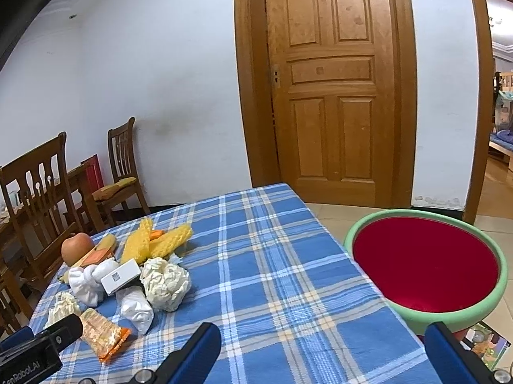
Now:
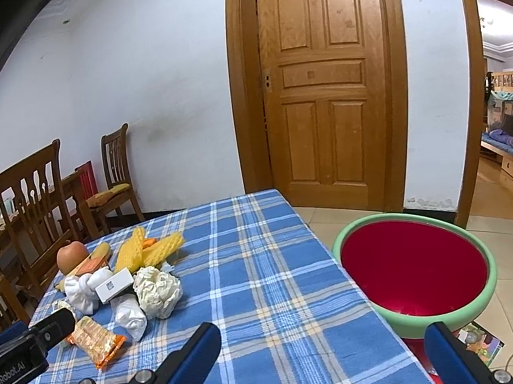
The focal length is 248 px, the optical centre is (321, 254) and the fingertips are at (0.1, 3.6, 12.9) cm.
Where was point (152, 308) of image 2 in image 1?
[160, 300]
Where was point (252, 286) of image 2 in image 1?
[263, 279]
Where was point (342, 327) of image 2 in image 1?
[356, 322]
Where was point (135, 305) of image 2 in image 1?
[141, 297]
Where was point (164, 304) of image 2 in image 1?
[171, 296]
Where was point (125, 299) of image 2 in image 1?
[131, 291]
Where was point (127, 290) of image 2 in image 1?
[133, 282]
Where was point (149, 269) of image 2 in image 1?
[157, 260]
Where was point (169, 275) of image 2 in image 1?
[178, 267]
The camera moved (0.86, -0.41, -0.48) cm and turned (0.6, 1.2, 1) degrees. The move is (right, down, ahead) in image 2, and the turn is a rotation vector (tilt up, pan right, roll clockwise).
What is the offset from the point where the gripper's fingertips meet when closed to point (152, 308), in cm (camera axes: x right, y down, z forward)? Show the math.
Same point in image 1: (160, 300)
Lens distortion: too large to triangulate
Depth by eye ≈ 20.4 cm
Right of the camera ≈ -17.1 cm
Down from the camera ≈ 5.5 cm
From the fingertips = (right, down, depth) - fingertips = (-17.1, 5.5, 20.4) - (0.1, 3.6, 12.9) = (-17.2, 1.9, 7.5) cm
Between the fingers? no
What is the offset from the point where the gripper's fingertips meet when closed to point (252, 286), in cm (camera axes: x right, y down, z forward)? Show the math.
Same point in image 1: (263, 279)
Lens distortion: small
Corrected for the turn = (263, 279) rotated by (-0.6, -1.2, -1) degrees = (258, 283)
Disparity in x = 258 - 252 = 6 px, too small to triangulate
Depth by eye ≈ 26.7 cm
Right of the camera ≈ -7.7 cm
Down from the camera ≈ 3.5 cm
From the fingertips = (right, down, depth) - fingertips = (-7.7, 3.5, 26.7) - (0.1, 3.6, 12.9) = (-7.8, -0.1, 13.8) cm
Between the fingers? no
